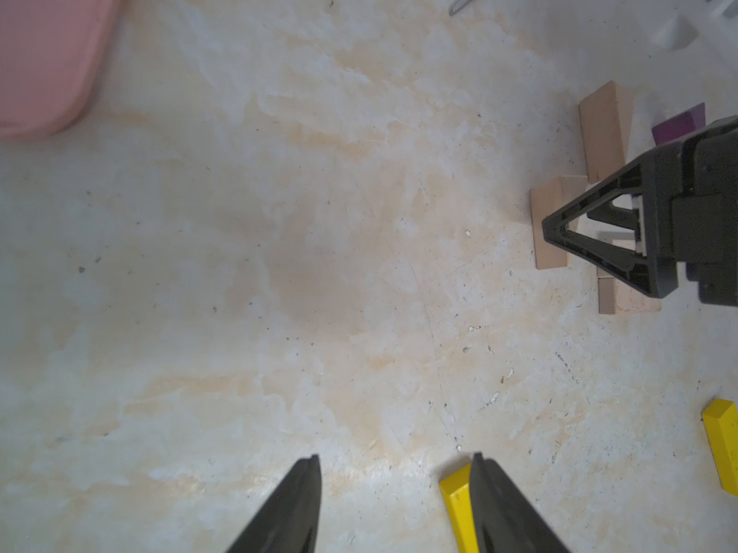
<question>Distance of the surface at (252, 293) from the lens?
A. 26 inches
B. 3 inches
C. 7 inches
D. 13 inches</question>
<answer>C</answer>
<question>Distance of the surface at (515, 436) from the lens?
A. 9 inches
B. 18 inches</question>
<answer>A</answer>
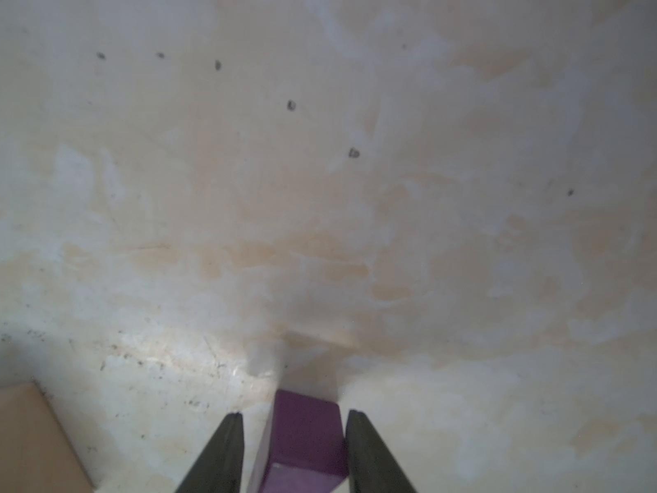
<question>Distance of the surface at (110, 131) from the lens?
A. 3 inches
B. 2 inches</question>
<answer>A</answer>
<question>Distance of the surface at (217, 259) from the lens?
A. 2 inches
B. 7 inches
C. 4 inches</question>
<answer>C</answer>
